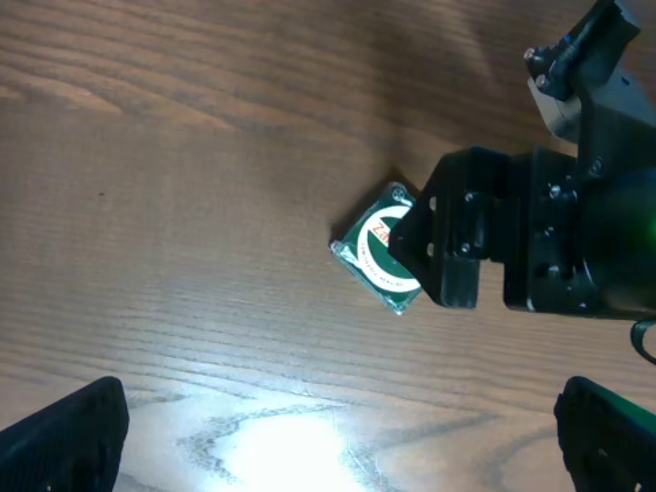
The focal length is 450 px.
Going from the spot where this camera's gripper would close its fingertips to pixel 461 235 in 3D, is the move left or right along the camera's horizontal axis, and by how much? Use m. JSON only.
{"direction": "right", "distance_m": 0.053}

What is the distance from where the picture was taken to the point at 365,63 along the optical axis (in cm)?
31.1

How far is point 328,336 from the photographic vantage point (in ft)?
1.015

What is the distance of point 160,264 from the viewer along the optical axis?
0.298 m

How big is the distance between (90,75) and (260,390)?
238 millimetres

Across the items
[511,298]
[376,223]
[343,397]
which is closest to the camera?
[511,298]

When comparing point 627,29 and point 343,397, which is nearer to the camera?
point 627,29

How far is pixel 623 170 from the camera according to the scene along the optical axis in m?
0.185

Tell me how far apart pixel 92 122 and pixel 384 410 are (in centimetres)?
27.8

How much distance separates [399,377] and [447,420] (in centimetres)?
4.8

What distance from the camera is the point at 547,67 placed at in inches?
8.01

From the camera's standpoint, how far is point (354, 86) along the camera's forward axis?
0.310m

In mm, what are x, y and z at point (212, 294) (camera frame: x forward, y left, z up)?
(302, 78, -33)

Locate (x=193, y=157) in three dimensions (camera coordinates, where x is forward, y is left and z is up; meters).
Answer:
(0.300, 0.090, 0.059)

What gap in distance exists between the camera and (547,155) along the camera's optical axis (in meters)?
0.175

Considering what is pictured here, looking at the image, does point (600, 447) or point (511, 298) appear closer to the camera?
point (600, 447)

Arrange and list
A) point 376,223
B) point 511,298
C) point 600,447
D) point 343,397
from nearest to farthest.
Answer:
point 600,447, point 511,298, point 376,223, point 343,397

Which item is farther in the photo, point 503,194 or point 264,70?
point 264,70

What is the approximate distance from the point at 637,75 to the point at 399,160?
0.201m

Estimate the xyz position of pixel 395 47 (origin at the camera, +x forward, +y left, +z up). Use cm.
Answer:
(31.3, -4.8, 14.1)

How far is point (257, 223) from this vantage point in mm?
304

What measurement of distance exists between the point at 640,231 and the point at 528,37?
9.03 inches

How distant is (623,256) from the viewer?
6.21 inches

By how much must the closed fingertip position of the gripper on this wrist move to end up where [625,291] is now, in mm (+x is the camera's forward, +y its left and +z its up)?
(67, -110, 17)

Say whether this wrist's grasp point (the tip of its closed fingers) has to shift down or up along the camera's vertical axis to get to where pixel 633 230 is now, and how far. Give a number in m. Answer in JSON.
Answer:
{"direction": "up", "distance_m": 0.040}

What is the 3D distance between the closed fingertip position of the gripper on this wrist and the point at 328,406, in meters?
0.228

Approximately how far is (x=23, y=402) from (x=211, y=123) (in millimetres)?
219
